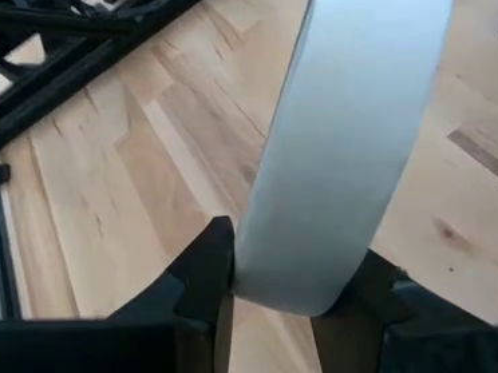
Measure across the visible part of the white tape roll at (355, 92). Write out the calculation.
Real size ≈ 2.0 cm
Edges: (283, 85), (418, 126)
Size in the image = sqrt((418 - 283)^2 + (126 - 85)^2) = 141 px
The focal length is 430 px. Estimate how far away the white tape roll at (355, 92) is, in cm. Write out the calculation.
Depth = focal length * real size / size in the image = 430 * 2.0 / 141 = 6.1 cm
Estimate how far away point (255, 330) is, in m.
0.294
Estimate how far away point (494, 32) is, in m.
0.339
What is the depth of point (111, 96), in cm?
49.3
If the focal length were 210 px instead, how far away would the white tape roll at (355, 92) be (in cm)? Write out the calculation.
Depth = focal length * real size / size in the image = 210 * 2.0 / 141 = 3.0 cm
